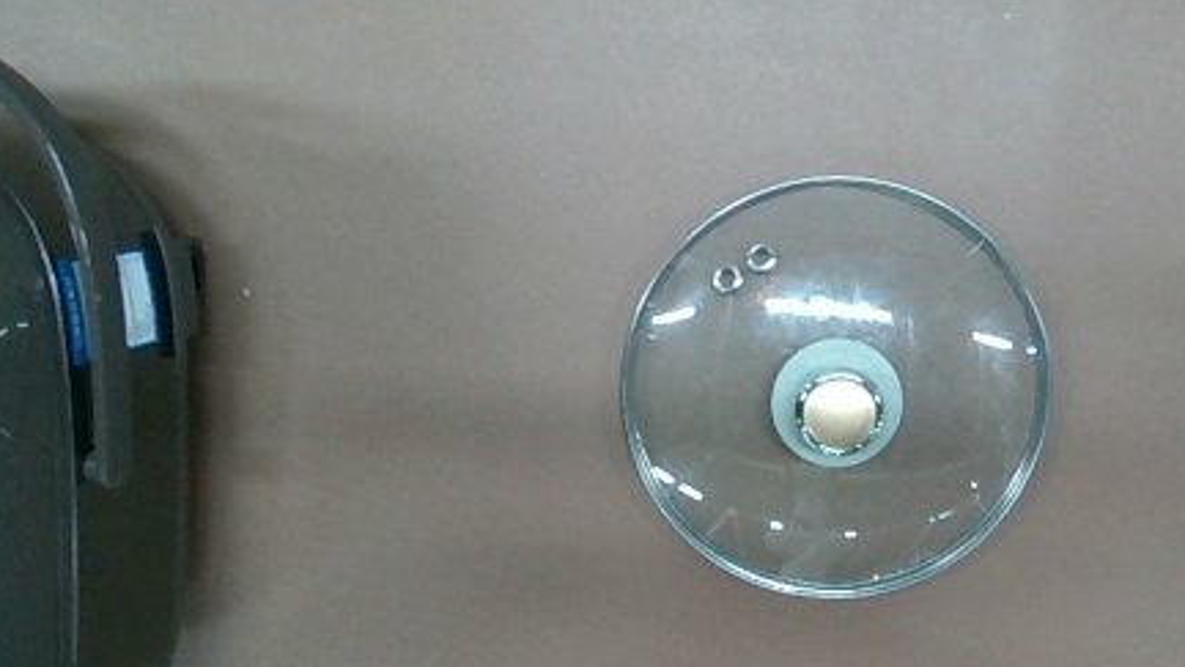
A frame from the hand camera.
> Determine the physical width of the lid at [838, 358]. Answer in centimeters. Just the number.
23.6
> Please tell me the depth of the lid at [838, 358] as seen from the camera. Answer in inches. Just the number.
22.4
